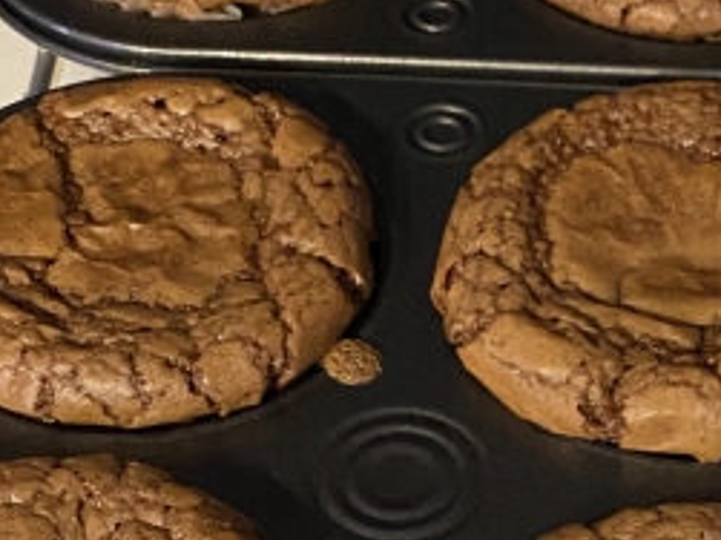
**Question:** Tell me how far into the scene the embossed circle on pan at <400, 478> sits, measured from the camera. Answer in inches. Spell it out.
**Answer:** Fifteen inches

